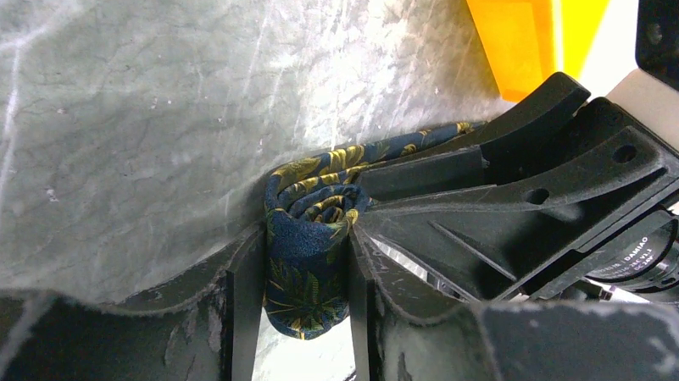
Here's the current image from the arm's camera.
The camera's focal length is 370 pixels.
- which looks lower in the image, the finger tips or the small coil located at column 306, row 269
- the small coil located at column 306, row 269
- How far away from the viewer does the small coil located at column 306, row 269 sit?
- 0.132 m
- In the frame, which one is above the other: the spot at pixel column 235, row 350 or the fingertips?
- the fingertips
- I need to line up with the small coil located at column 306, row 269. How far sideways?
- right 0.001 m
